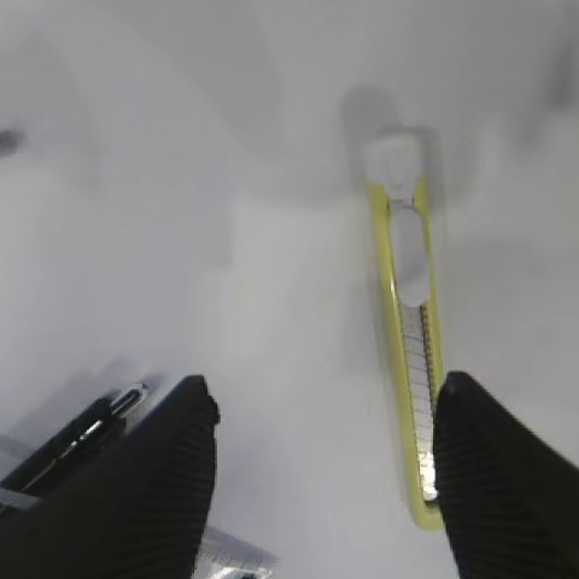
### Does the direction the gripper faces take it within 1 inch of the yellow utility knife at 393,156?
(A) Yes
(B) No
(B) No

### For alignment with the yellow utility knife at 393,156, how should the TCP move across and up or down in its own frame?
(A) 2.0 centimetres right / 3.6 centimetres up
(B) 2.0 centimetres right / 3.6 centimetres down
(A) 2.0 centimetres right / 3.6 centimetres up

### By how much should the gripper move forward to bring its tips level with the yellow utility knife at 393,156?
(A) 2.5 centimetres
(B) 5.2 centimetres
(B) 5.2 centimetres

